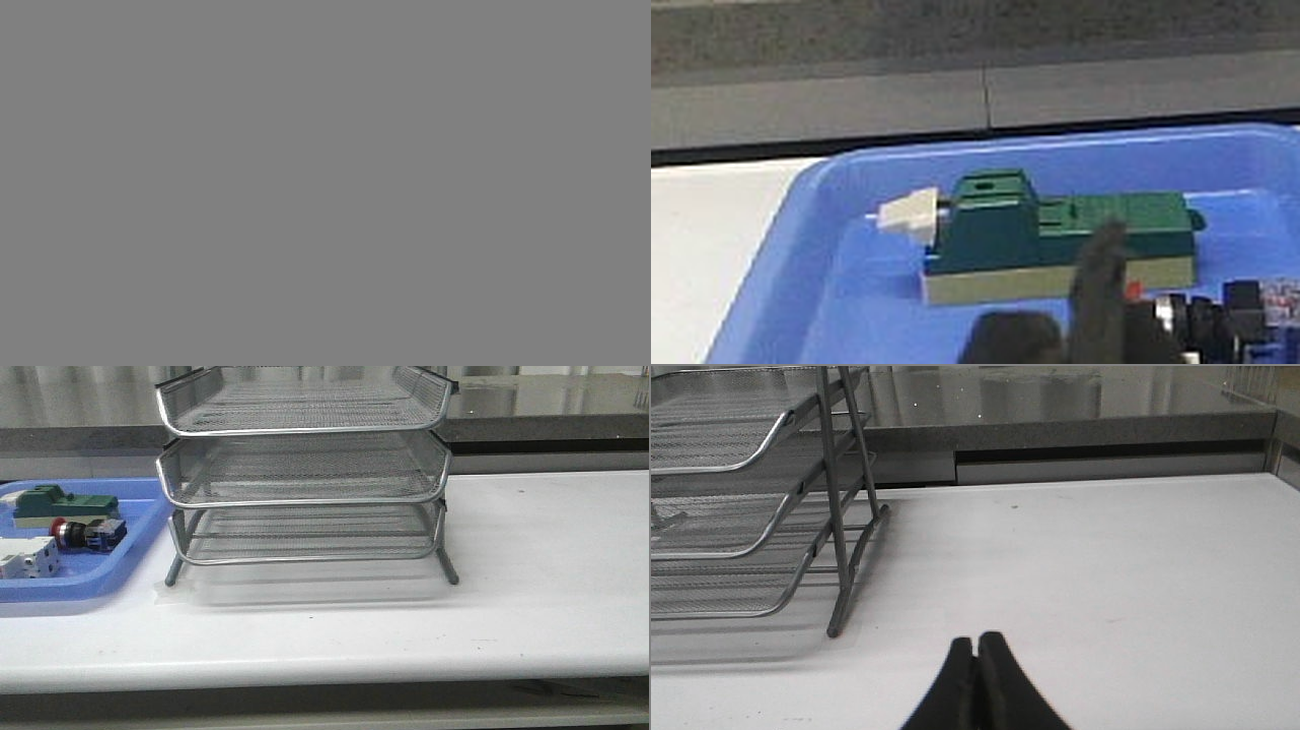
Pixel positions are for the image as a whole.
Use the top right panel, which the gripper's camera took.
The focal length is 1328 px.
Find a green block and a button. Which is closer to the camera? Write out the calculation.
Green block: at (1059, 243), depth ≈ 57.1 cm
Button: at (1249, 324), depth ≈ 49.5 cm
Comparison: 49.5 < 57.1
Closer to the camera: button
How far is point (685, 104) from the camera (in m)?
0.758
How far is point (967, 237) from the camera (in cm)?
57.0
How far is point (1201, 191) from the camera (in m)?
0.675
